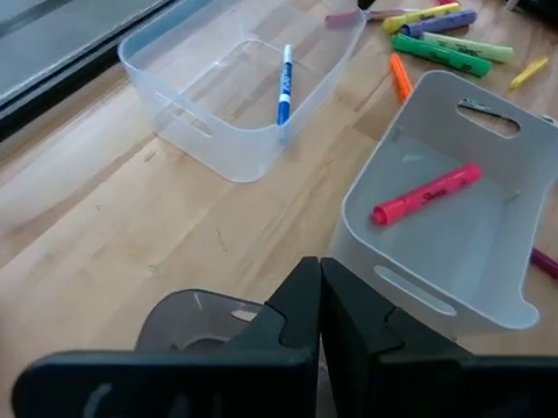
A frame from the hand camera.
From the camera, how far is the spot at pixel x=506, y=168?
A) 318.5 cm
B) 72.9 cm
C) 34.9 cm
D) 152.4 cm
C
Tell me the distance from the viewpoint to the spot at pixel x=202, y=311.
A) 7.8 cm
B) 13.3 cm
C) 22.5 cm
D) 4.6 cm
C
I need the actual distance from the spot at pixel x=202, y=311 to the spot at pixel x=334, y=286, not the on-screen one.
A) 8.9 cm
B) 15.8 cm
B
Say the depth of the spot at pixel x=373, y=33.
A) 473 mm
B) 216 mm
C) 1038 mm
A
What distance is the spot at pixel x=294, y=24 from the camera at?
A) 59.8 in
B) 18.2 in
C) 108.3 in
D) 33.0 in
B
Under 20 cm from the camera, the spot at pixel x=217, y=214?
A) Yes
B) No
B
